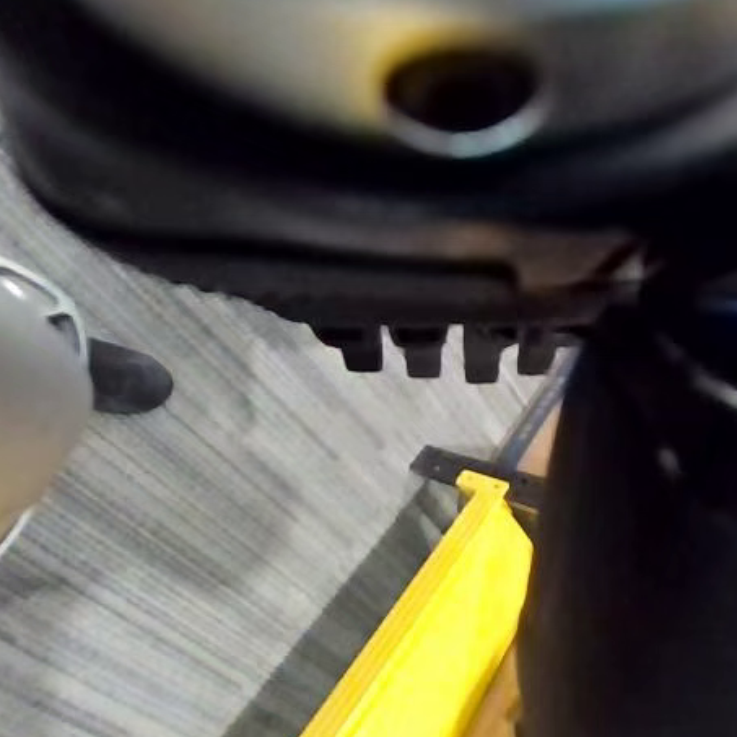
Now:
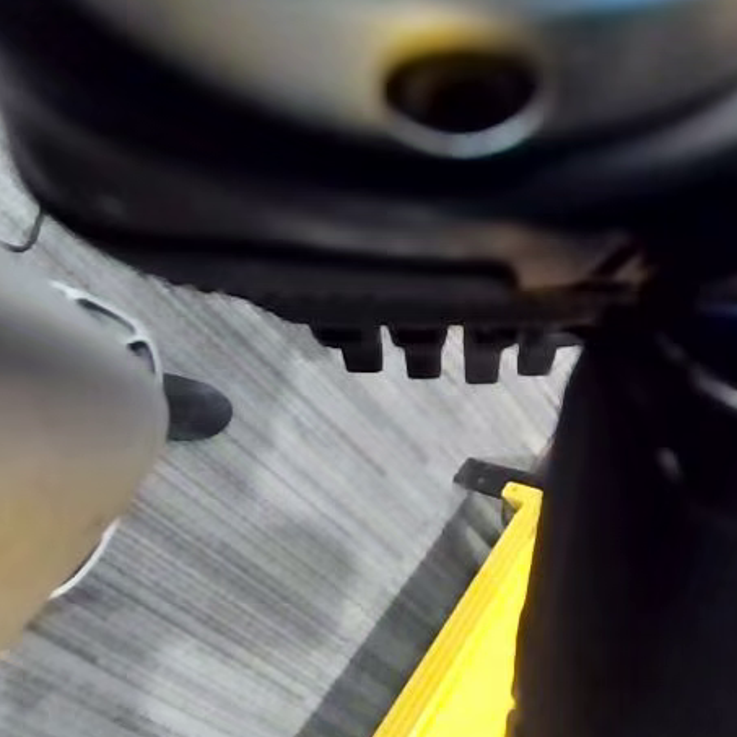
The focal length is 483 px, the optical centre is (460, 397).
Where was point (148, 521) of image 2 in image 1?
[76, 497]
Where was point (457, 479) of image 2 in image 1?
[414, 466]
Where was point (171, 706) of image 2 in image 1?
[97, 691]
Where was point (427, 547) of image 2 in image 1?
[379, 534]
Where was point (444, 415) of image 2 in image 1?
[403, 400]
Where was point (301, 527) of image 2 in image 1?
[245, 510]
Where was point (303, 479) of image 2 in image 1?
[249, 459]
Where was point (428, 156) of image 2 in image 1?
on the gripper
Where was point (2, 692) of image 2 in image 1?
out of view
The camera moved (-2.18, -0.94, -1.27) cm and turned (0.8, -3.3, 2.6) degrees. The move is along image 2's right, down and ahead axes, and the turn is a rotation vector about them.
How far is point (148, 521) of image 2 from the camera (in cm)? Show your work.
Match in image 1: (76, 497)
Lens distortion: small
With the camera's turn undone = (76, 497) rotated by (-0.8, 3.3, -2.6) degrees = (123, 516)
Disparity in x = 123 - 148 = -25 px
Pixels from centre = 123 - 460 = -337 px
Depth = (focal length * move right - pixels from centre * move ahead) / disparity = (483 * (-2.18) - (-337) * (-1.27)) / (-25) = (-1052.94 - 427.99) / (-25) = -1480.93 / (-25) = 59.2 cm
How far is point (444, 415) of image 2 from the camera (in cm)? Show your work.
Match in image 1: (403, 400)
Lens distortion: small
With the camera's turn undone = (403, 400) rotated by (-0.8, 3.3, -2.6) degrees = (431, 409)
Disparity in x = 431 - 444 = -13 px
Pixels from centre = 431 - 460 = -29 px
Depth = (focal length * move right - pixels from centre * move ahead) / disparity = (483 * (-2.18) - (-29) * (-1.27)) / (-13) = (-1052.94 - 36.83) / (-13) = -1089.77 / (-13) = 83.8 cm
